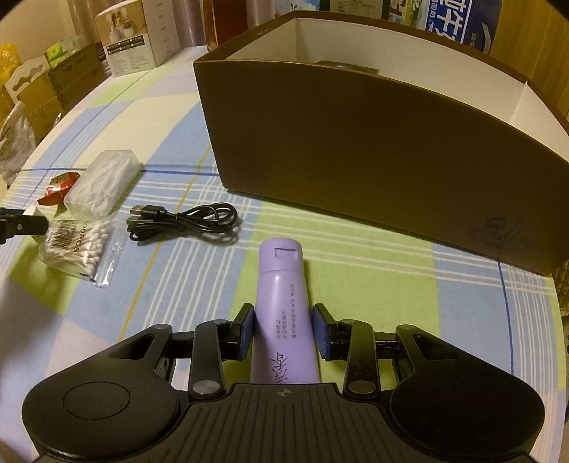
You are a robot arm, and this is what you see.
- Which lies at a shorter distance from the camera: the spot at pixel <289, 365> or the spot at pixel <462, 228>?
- The spot at pixel <289, 365>.
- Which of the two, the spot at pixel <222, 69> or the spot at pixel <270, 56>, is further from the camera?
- The spot at pixel <270, 56>.
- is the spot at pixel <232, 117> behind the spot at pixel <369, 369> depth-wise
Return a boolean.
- True
